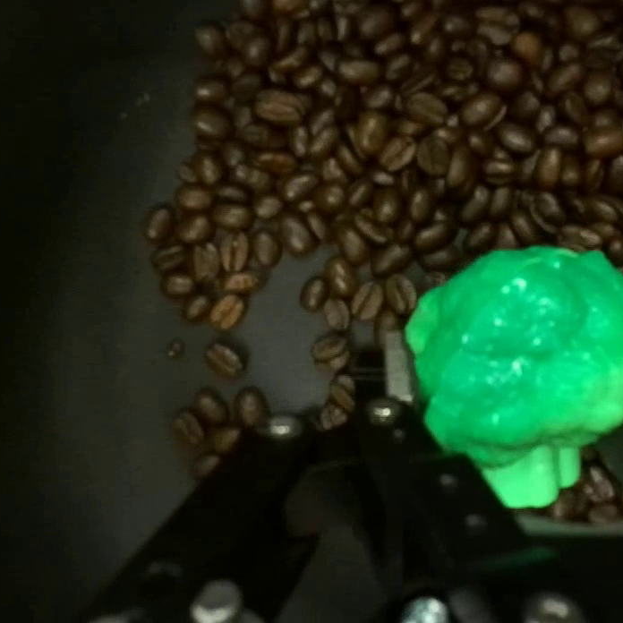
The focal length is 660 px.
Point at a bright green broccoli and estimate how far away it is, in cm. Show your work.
Position in the image: (526, 333)
Opposite edges: (449, 281), (609, 431)
Size in pixels = sqrt((609 - 449)^2 + (431 - 281)^2) = 219 px
True size ≈ 4.6 cm
Distance from the camera = focal length * true size / size in pixels = 660 * 4.6 / 219 = 13.9 cm
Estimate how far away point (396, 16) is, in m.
0.171
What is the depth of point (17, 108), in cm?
14.5
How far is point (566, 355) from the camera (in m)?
0.133
